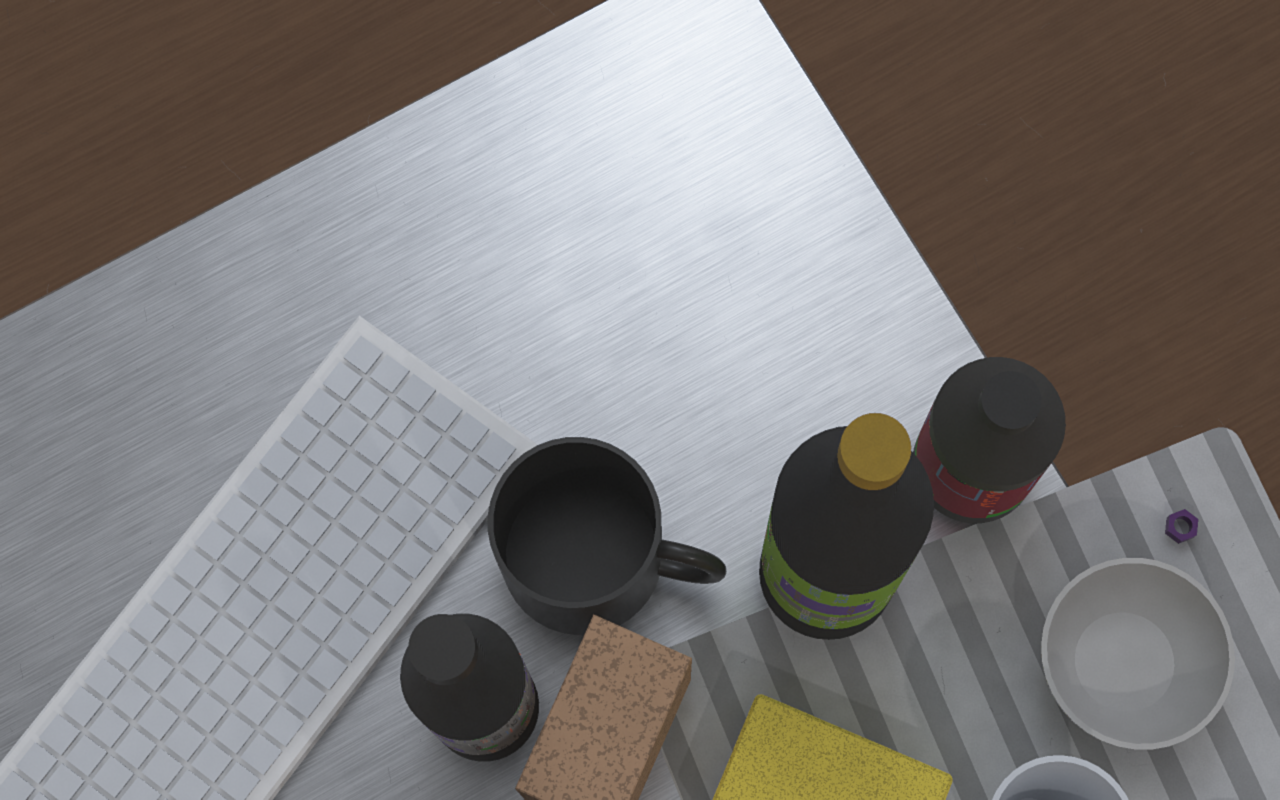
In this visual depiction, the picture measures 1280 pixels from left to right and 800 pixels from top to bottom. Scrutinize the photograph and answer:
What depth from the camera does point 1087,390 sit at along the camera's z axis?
2.134 metres

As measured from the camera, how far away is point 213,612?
3.908 feet

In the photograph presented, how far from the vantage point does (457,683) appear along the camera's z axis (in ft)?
3.240

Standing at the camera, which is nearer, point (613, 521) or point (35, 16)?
point (613, 521)

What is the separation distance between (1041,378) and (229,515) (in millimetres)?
451

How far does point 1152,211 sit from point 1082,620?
1.071m

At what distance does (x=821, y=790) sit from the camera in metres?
1.146

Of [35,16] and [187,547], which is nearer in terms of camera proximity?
[187,547]

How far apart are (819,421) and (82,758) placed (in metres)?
0.447

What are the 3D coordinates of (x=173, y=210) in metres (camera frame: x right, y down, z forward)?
(-0.473, -0.192, 2.196)

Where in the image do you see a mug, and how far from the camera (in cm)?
[585,535], 121.2 cm

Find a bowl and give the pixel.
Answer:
[1137, 653]

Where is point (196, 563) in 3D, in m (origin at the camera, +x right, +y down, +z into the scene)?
(-0.245, 0.090, 1.198)

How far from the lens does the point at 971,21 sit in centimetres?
223.5

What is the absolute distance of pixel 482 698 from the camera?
3.374ft

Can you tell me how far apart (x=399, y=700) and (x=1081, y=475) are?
1081 mm

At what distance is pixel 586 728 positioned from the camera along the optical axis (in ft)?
3.600

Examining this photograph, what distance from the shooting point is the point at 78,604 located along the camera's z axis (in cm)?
121.1

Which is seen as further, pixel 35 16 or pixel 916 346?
pixel 35 16
